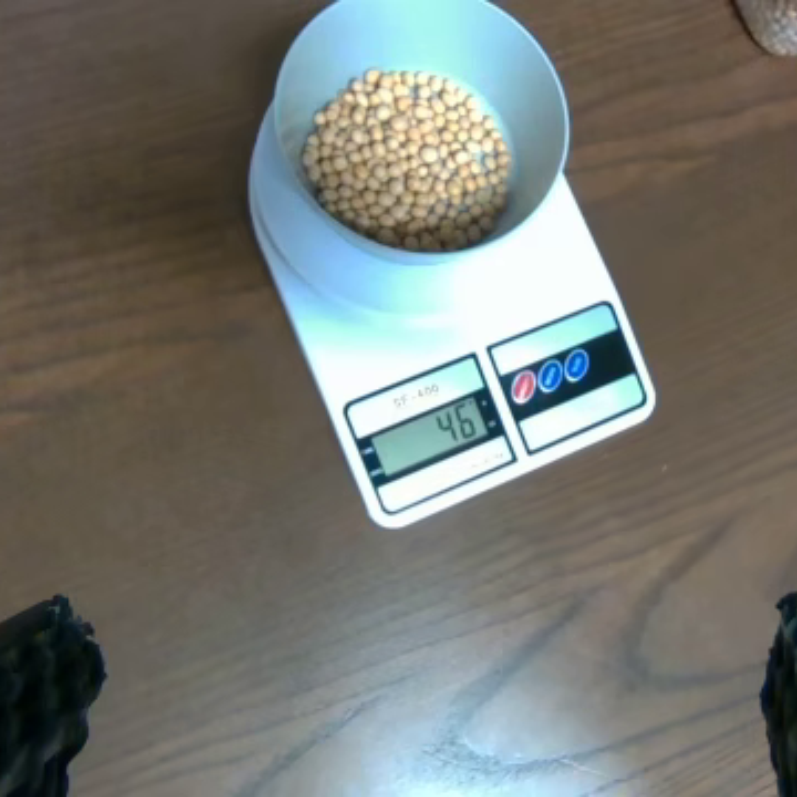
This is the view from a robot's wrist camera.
How far laterally do the gripper fingers have to travel to be aligned with the display at <448, 428>? right: 5 millimeters
State the distance between the gripper fingertips and the bowl at <459, 40>. 292 millimeters
Operator check: the scale at <472, 355> left or right of TCP? right
The display at <448, 428>: how far in front of the fingers, along the direction the hand points? 227 millimeters
How far in front of the end effector tip, along its axis, is the scale at <472, 355>? 245 millimeters
